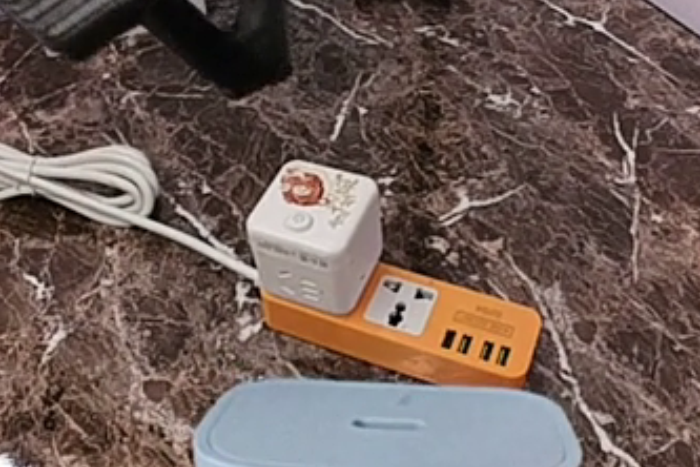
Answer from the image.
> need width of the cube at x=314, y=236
7.5 centimeters.
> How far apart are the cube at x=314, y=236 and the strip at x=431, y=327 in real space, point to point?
8.7 centimeters.
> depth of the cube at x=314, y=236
35.7 centimeters.
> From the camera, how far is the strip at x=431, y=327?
39.2 centimeters.
